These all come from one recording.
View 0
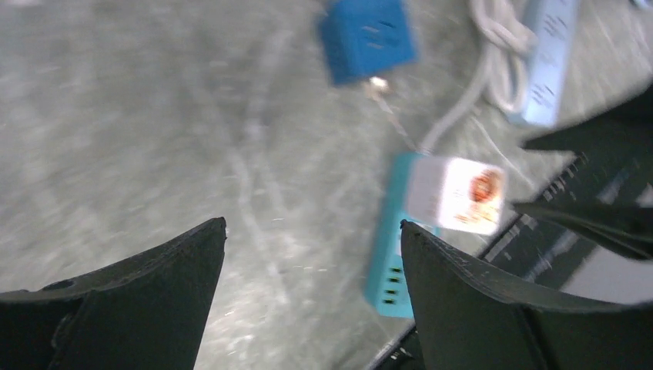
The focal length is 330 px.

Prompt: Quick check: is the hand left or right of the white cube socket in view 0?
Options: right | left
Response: left

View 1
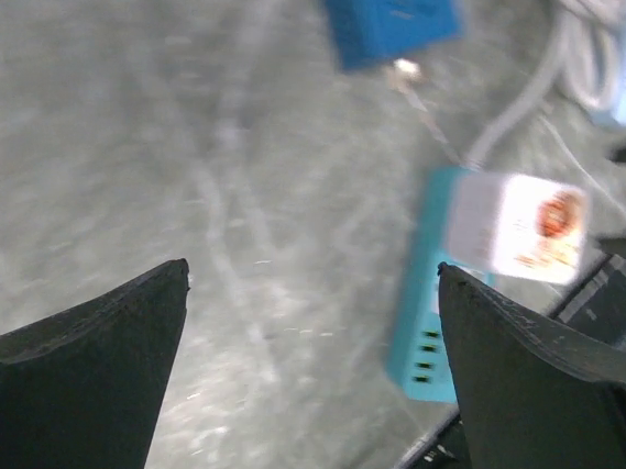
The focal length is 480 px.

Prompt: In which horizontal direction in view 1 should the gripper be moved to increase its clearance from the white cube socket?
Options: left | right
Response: left

